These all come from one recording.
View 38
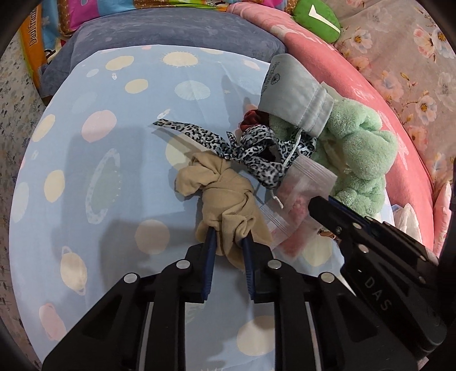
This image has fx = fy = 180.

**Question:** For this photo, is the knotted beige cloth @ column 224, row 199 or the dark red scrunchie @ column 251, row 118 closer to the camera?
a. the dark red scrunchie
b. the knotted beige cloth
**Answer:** b. the knotted beige cloth

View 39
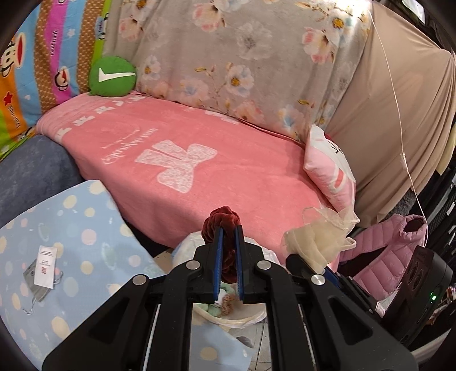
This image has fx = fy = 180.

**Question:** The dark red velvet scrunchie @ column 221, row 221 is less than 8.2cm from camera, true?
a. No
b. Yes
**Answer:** a. No

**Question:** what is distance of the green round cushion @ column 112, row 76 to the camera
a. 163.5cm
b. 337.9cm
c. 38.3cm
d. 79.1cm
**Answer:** d. 79.1cm

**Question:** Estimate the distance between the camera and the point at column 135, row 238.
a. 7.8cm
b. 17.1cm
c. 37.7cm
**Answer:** c. 37.7cm

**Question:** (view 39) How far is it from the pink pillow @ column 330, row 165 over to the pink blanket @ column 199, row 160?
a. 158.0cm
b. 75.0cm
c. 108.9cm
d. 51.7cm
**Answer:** d. 51.7cm

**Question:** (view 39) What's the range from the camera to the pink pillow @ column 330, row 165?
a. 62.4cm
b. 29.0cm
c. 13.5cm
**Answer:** a. 62.4cm

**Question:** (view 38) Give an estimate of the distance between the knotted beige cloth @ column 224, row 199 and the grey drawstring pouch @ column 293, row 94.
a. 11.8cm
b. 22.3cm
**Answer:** a. 11.8cm

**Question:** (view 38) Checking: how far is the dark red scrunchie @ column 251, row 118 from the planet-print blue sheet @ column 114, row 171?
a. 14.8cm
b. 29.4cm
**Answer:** a. 14.8cm

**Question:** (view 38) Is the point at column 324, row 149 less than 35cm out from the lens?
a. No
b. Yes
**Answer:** b. Yes

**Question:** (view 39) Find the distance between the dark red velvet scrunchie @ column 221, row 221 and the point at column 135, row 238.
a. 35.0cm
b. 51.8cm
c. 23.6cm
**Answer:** a. 35.0cm

